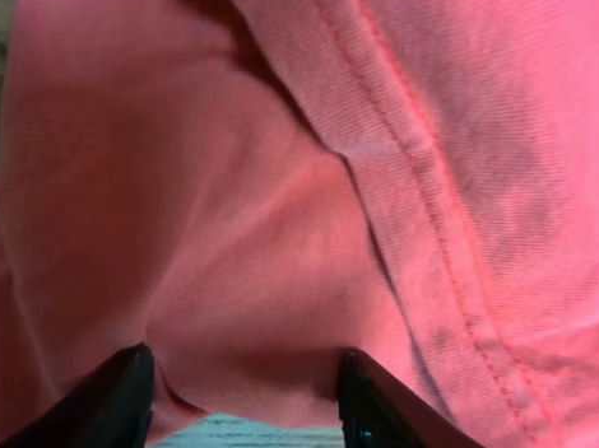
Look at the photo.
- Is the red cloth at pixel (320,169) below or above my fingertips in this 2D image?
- The red cloth at pixel (320,169) appears above the fingertips in the 2D image.
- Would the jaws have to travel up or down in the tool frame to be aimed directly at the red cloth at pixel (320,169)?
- To aim directly at the red cloth at pixel (320,169), the end effector must shift, in its own frame, up.
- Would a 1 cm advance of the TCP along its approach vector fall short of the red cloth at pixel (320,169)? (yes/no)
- yes
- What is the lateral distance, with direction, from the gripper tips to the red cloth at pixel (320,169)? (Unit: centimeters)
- The lateral offset of the red cloth at pixel (320,169) from the gripper fingertips is 1.7 cm right.
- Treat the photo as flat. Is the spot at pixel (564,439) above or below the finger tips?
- In the photo, the spot at pixel (564,439) is below the finger tips.
